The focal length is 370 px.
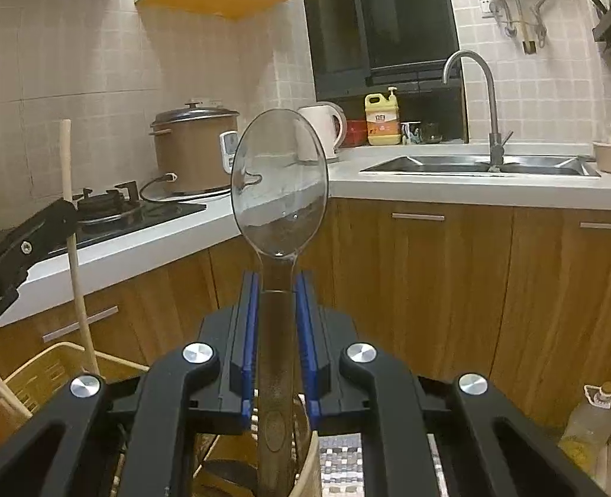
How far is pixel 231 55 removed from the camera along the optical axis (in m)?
1.400

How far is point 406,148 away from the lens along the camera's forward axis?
4.661 feet

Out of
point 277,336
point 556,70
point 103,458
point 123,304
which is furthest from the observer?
point 556,70

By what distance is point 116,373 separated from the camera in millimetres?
200

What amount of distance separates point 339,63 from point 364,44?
0.158m

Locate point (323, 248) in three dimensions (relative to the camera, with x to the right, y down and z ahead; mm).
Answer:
(54, 0, 1068)

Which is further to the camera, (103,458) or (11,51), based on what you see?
(11,51)

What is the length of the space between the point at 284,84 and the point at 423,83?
0.595 meters

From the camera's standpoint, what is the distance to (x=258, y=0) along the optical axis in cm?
117.9

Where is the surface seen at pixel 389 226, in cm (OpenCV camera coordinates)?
(22.7, -5.6, 96.8)

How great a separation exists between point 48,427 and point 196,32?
1.523 meters

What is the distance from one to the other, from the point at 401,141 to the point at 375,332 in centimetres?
83.2

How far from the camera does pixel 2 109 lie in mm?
708

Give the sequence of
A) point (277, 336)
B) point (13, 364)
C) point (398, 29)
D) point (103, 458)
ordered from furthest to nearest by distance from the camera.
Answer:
point (398, 29) → point (13, 364) → point (277, 336) → point (103, 458)

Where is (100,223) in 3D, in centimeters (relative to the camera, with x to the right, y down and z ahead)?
(-44.2, -4.3, 70.1)

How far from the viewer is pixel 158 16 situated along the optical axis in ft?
3.512

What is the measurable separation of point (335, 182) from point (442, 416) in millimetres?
964

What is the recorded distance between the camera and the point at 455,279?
912 millimetres

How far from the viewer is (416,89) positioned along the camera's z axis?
1.381m

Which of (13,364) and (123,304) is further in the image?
(123,304)

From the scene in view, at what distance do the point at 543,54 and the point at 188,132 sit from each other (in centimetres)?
127.6

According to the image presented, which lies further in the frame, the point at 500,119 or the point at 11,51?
the point at 500,119

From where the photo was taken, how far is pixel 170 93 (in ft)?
3.905
